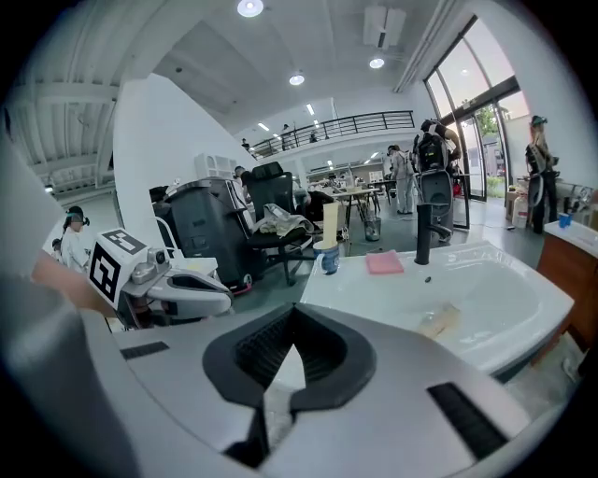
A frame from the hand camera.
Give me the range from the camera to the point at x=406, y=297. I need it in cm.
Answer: 26.0cm.
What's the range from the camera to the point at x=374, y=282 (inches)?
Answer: 13.3in.
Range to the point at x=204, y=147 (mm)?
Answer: 2255mm.
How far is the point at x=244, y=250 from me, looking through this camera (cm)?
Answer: 128.5cm.
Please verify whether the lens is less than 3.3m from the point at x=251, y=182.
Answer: Yes.
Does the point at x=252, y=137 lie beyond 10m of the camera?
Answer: No.
